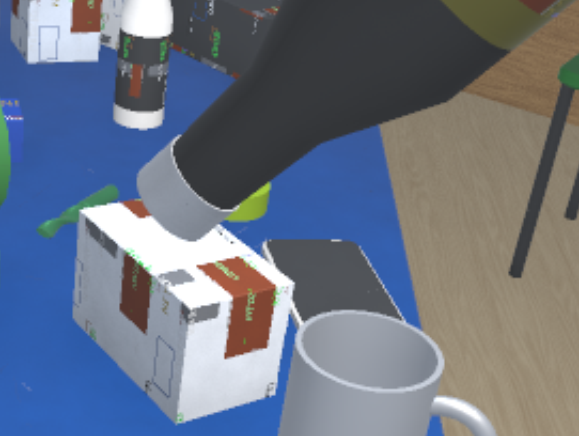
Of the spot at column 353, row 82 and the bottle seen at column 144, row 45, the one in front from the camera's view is the spot at column 353, row 82.
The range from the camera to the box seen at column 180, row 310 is 63.5 cm.
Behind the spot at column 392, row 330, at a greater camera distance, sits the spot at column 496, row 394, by 161.7 cm.
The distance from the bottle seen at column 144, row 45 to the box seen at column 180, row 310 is 40.9 cm.
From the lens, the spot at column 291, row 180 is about 97.4 cm away.
